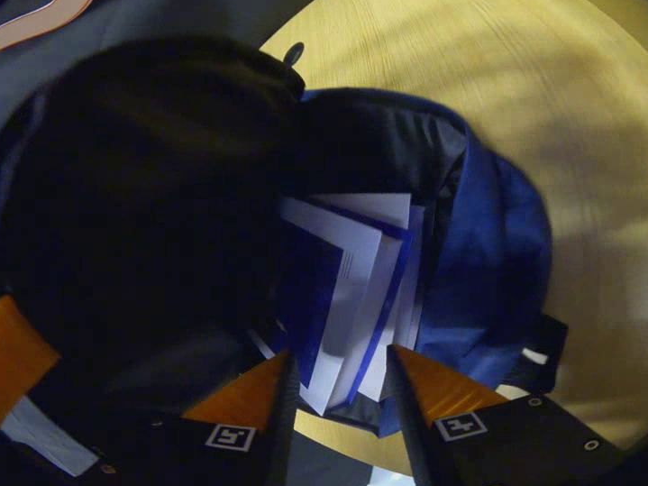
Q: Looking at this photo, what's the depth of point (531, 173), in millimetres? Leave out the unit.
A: 161
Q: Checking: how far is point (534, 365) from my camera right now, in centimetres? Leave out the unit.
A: 14.8
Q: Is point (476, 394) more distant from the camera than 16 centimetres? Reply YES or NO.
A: NO
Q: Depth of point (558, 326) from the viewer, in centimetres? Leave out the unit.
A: 14.2
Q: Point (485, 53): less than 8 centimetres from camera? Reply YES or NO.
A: NO
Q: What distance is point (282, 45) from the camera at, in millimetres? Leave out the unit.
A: 421
